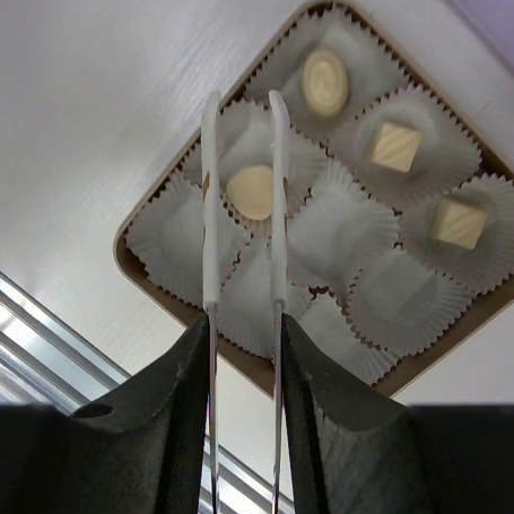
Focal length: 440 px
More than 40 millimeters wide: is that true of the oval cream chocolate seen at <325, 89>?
nope

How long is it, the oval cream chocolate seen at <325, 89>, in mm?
36 millimeters

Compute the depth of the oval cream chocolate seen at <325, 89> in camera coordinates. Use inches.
9.7 inches

